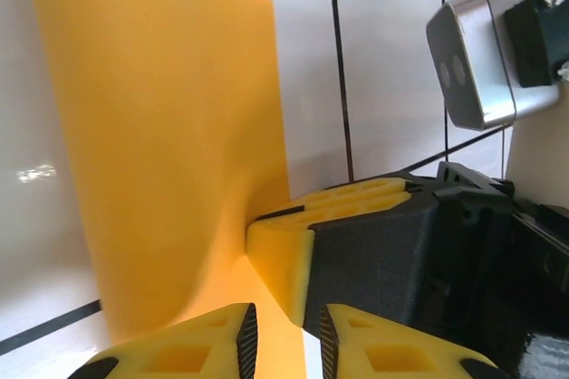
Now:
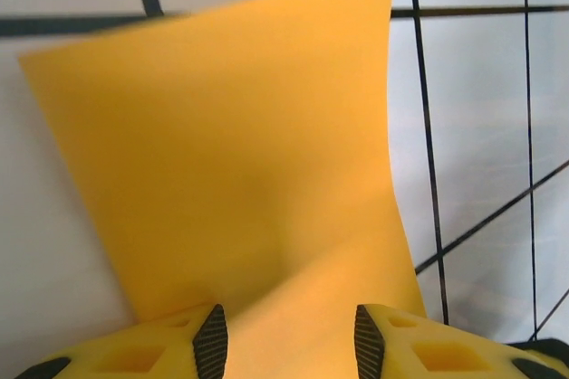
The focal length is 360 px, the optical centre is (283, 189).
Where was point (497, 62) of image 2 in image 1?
[413, 35]
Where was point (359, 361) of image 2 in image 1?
on the gripper
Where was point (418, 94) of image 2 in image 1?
[333, 51]
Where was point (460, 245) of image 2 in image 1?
hidden
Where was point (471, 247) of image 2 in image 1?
hidden
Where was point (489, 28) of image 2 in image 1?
[405, 4]
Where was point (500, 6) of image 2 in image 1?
out of view
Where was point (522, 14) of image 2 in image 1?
out of view
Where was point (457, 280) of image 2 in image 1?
hidden
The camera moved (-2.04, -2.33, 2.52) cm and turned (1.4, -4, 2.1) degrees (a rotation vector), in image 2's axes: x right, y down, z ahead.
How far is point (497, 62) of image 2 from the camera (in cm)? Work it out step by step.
Match in image 1: (413, 35)
Lens distortion: small
Without the rotation = (413, 35) rotated by (-1.4, 4, -2.1) degrees = (435, 36)
Parallax in x = 435 − 497 = -62 px
Pixels from centre = 435 − 283 = 152 px
Depth = (focal length × move right − pixels from centre × move ahead) ÷ parallax = (360 × (-2.04) − 152 × 2.52) ÷ (-62) = (-734.4 − 383.04) ÷ (-62) = -1117.44 ÷ (-62) = 18.0 cm
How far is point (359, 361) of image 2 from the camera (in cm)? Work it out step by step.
Match in image 1: it moves with the camera, so can't triangulate
Depth by eye ≈ 8.9 cm
